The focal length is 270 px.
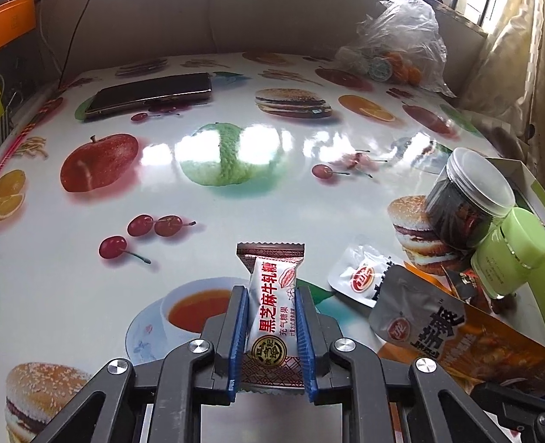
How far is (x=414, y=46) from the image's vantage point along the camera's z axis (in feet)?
1.146

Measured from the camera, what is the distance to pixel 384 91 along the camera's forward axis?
385 millimetres

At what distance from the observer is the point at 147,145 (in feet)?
0.730

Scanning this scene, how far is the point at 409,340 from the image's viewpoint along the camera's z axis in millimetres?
124

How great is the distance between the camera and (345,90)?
1.162 feet

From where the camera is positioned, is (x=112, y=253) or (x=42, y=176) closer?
(x=112, y=253)

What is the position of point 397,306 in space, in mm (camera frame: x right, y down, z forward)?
(66, 44, 126)

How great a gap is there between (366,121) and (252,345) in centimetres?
28.9

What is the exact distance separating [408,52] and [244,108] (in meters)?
0.333

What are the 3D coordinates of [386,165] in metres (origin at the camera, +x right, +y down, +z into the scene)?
(0.113, -0.056, 0.245)

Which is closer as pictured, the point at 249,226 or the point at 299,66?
the point at 249,226

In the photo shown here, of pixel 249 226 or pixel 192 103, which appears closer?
pixel 249 226

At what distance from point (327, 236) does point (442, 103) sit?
0.452 m

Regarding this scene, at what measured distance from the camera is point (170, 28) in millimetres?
375

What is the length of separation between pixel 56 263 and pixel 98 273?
40 millimetres

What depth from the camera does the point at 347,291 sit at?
152mm

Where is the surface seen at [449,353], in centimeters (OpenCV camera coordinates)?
(9.5, 7.0, 10.8)

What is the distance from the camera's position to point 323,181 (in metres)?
0.216

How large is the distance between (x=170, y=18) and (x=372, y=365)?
551 millimetres

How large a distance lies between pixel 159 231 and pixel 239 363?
0.382 ft

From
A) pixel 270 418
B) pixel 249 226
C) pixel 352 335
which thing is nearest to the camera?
pixel 270 418

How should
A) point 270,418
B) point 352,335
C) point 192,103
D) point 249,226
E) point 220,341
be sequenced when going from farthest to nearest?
point 192,103 → point 249,226 → point 352,335 → point 270,418 → point 220,341

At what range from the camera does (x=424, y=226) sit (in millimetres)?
200
